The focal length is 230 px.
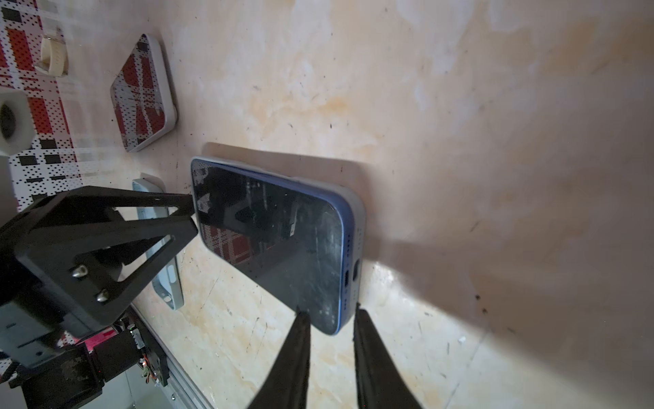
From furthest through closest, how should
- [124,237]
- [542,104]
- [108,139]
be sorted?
[108,139], [124,237], [542,104]

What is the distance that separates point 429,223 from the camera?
94 mm

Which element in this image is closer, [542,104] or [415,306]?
[542,104]

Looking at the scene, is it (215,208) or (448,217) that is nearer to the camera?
(448,217)

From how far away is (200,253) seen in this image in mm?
229

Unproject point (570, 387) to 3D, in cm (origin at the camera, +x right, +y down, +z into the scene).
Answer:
(8.2, 6.1, 7.8)

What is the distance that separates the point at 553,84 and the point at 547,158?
0.020m

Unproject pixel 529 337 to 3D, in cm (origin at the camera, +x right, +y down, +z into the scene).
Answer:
(7.1, 4.7, 8.2)

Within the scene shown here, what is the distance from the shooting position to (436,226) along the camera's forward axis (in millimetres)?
93

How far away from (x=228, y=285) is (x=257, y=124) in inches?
5.57

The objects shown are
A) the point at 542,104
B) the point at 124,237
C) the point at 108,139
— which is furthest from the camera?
the point at 108,139

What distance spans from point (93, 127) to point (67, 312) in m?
0.370

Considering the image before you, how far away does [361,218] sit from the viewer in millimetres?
105

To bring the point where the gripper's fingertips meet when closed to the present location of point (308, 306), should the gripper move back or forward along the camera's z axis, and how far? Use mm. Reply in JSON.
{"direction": "forward", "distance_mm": 27}

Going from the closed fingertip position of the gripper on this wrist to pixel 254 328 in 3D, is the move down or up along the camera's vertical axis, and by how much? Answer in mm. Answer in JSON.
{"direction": "down", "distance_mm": 54}

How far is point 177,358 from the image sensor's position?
35.3cm

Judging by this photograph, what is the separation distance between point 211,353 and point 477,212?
0.313 m

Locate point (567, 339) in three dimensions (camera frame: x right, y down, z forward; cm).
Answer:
(7.9, 4.4, 7.6)

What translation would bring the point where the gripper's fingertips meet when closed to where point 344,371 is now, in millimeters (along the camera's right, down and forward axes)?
(9, 50, 48)

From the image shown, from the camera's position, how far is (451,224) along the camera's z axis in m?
0.090

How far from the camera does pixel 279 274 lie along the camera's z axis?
0.431ft

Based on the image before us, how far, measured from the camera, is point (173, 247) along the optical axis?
0.167m

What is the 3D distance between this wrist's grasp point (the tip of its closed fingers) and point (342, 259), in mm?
27

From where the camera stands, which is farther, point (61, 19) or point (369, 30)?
point (61, 19)

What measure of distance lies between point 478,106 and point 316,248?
83mm

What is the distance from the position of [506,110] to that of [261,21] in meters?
0.123

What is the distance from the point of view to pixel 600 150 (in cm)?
6.4
